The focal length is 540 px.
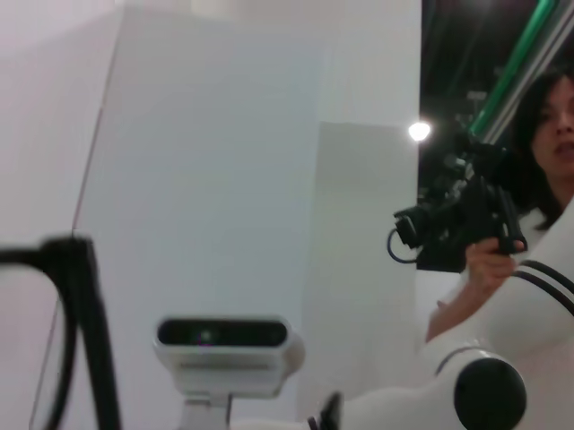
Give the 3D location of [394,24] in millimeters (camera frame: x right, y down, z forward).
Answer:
(497, -849, 2416)

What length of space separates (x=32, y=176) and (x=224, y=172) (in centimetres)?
31.3

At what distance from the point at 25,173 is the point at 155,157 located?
243 millimetres

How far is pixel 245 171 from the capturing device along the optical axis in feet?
3.19

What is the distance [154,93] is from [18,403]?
0.56 meters

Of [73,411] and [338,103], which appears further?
[338,103]

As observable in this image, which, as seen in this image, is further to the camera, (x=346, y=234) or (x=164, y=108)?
(x=346, y=234)

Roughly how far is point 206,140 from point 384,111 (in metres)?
1.40

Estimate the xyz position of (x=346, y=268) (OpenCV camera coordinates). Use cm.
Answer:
(23.8, 18.5, 197.9)

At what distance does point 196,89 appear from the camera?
40.38 inches

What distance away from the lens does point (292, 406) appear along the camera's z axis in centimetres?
84.9

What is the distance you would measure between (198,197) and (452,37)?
4499mm

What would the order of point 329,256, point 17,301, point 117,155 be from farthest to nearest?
point 329,256 > point 117,155 > point 17,301

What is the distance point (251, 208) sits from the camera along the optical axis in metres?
0.95

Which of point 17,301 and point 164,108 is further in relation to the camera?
point 164,108

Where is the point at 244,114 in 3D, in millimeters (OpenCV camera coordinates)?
(-68, -193, 1017)

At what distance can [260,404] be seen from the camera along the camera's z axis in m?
0.83

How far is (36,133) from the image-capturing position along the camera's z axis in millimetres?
788

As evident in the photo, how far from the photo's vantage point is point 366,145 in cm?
217.0

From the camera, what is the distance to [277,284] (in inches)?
35.44

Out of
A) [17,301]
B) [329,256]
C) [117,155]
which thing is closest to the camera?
[17,301]

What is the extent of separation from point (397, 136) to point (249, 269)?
1.46 m

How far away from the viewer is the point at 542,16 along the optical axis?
380.7 centimetres
